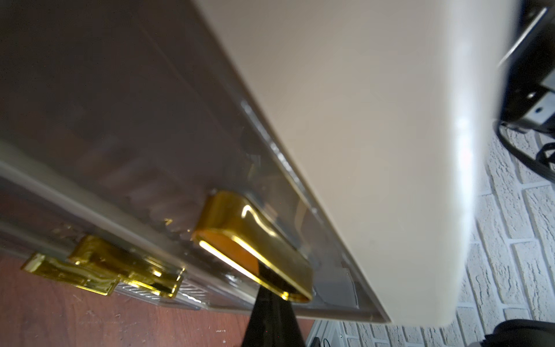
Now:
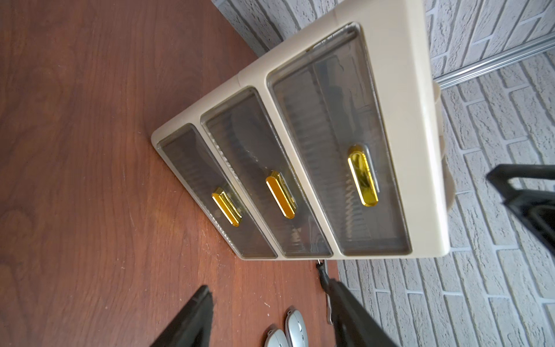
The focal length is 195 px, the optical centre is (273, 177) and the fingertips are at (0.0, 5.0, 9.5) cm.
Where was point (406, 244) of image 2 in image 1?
[380, 315]
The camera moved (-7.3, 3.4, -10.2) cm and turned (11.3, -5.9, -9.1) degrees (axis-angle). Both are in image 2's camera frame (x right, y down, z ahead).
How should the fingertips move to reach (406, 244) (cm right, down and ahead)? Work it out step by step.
Same point in image 1: (380, 315)
Lens distortion: small
Corrected for the turn = (380, 315) rotated by (-11.3, 5.9, 9.1) degrees = (400, 419)
Shift in y = 419 − 244 = 175 px
Pixels from centre = 419 − 177 = 242 px
Depth = (focal length × move down − pixels from centre × move ahead) ÷ shift = (195 × 3.4 − 242 × (-10.2)) ÷ 175 = (663 − (-2468.4)) ÷ 175 = 3131.4 ÷ 175 = 17.9 cm
Right of the camera ≈ 12.3 cm
Down from the camera ≈ 5.7 cm
Offset = (right, down, depth) − fingertips = (12.3, 5.7, 17.9) − (0.0, 5.0, 9.5) = (12.3, 0.7, 8.4) cm
Would closing now pinch that exact spot? no
